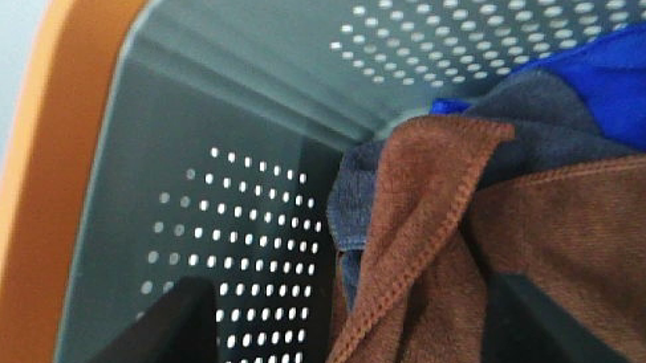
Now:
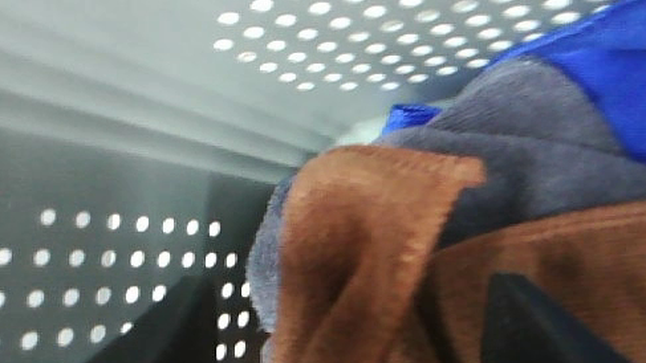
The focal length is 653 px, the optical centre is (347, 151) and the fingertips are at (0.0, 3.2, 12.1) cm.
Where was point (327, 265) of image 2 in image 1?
[408, 187]
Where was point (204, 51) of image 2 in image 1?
[323, 49]
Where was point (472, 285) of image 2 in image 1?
[496, 211]
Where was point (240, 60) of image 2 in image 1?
[343, 57]
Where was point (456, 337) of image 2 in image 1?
[484, 242]
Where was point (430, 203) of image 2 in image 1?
[482, 148]
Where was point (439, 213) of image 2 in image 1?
[487, 154]
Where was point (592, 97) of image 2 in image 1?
[582, 98]
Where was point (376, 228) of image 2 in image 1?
[445, 163]
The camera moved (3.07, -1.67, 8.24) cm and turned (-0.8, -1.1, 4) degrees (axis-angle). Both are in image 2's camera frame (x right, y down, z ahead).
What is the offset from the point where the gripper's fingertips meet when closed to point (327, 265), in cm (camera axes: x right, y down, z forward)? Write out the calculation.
Same point in image 1: (408, 187)
Lens distortion: small
With the camera's turn undone = (408, 187) rotated by (0.8, 1.1, -4) degrees = (423, 173)
Parallax in x = 423 - 327 = 96 px
Pixels from centre = 423 - 347 = 76 px
Depth = (focal length × move right - pixels from centre × move ahead) / parallax = (653 × 3.07 - 76 × 8.24) / 96 = (2004.71 - 626.24) / 96 = 1378.47 / 96 = 14.4 cm
Right of the camera = (x - centre x) × depth / focal length = (327 - 347) × 14.4 / 653 = -0.4 cm
Down from the camera = (y - centre y) × depth / focal length = (265 - 151) × 14.4 / 653 = 2.5 cm
From the fingertips = (right, down, depth) - fingertips = (-0.4, 2.5, 14.4) - (0.0, 3.2, 12.1) = (-0.4, -0.7, 2.3) cm
If I closed now, would that point be between the fingertips? no
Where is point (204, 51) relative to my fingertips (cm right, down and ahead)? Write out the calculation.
Same point in image 1: (323, 49)
Lens distortion: small
With the camera's turn undone = (323, 49) rotated by (0.8, 1.1, -4) degrees = (328, 41)
Parallax in x = 328 - 204 = 124 px
Pixels from centre = 328 - 347 = -19 px
Depth = (focal length × move right - pixels from centre × move ahead) / parallax = (653 × 3.07 - (-19) × 8.24) / 124 = (2004.71 - (-156.56)) / 124 = 2161.27 / 124 = 17.4 cm
Right of the camera = (x - centre x) × depth / focal length = (204 - 347) × 17.4 / 653 = -3.8 cm
Down from the camera = (y - centre y) × depth / focal length = (51 - 151) × 17.4 / 653 = -2.7 cm
From the fingertips = (right, down, depth) - fingertips = (-3.8, -2.7, 17.4) - (0.0, 3.2, 12.1) = (-3.8, -5.9, 5.3) cm
If I closed now, would that point be between the fingertips? no
